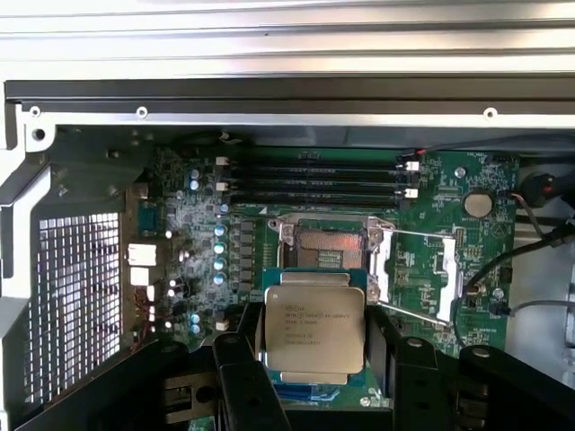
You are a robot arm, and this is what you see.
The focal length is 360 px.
Given the motherboard seen at (449, 206) and point (28, 14), the farther one from the lens is the motherboard seen at (449, 206).
Between the motherboard seen at (449, 206) and the dark socket seen at (325, 247), the distance is 0.10 m.
Looking at point (62, 381) and the dark socket seen at (325, 247), what sits nearer the lens is point (62, 381).
Point (164, 301) is at a depth of 0.31 m.
In the real scene, point (147, 334) and point (429, 147) are separated by 0.28 m, point to point.
The distance from the camera to point (147, 334) exceeds that to point (318, 40) by 0.17 m.
Of point (92, 200) and point (429, 147), the one farther from the camera is point (429, 147).
